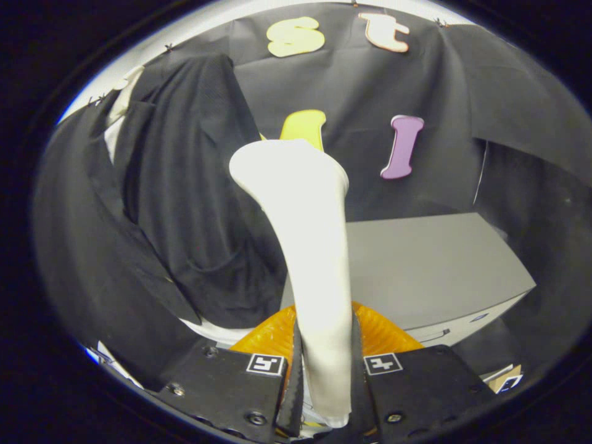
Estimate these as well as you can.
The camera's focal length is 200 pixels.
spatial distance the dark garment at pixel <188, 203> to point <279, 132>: 494 millimeters
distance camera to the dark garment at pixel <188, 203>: 269 millimeters
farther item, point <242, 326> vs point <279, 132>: point <279, 132>
